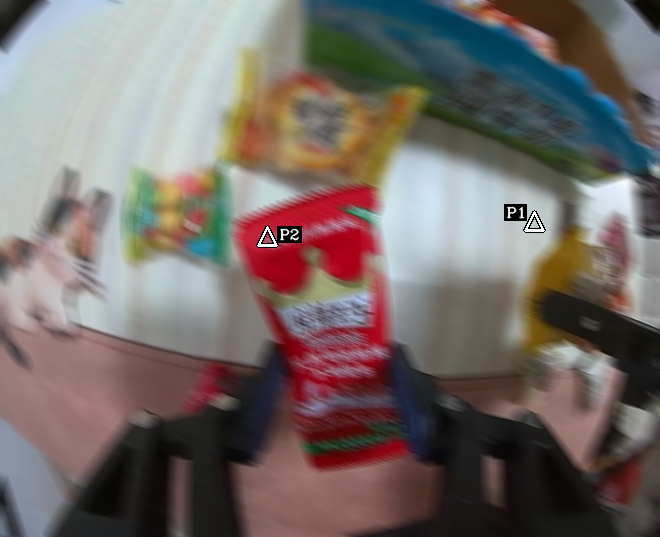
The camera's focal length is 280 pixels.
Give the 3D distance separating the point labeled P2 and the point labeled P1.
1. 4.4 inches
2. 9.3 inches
2
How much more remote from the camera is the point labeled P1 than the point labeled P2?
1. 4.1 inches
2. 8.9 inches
1
